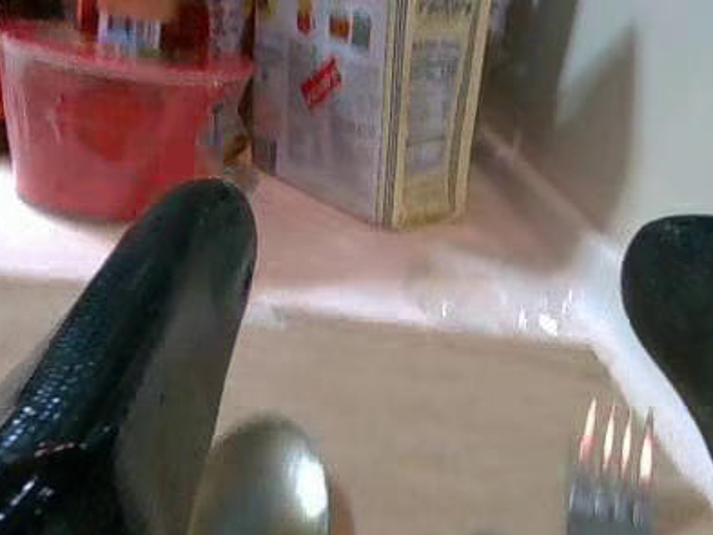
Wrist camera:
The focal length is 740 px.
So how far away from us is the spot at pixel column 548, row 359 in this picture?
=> It's 32.8 cm away.
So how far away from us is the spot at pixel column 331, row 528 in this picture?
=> It's 21.6 cm away.
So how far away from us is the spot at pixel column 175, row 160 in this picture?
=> It's 38.4 cm away.
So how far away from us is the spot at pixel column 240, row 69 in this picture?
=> It's 39.5 cm away.
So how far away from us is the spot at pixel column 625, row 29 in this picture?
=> It's 40.3 cm away.
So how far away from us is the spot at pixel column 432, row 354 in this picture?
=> It's 31.7 cm away.
